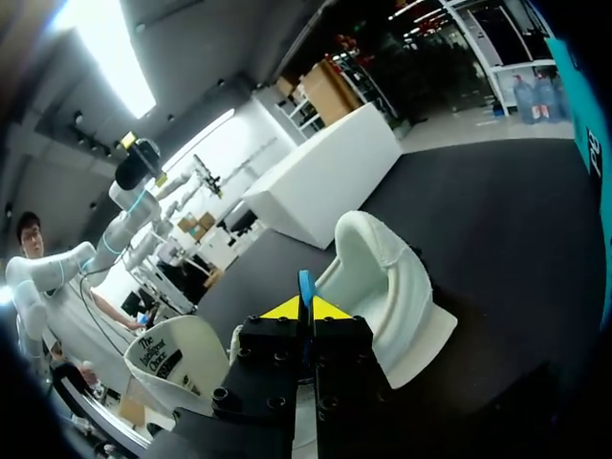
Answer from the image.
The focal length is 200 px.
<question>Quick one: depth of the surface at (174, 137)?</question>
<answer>3688 millimeters.</answer>
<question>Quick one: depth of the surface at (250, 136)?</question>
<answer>4380 millimeters.</answer>
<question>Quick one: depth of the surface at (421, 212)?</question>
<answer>248 millimeters.</answer>
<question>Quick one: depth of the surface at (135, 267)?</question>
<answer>1328 millimeters.</answer>
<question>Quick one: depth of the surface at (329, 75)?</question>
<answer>2545 millimeters.</answer>
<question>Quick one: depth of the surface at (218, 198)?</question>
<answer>4125 millimeters.</answer>
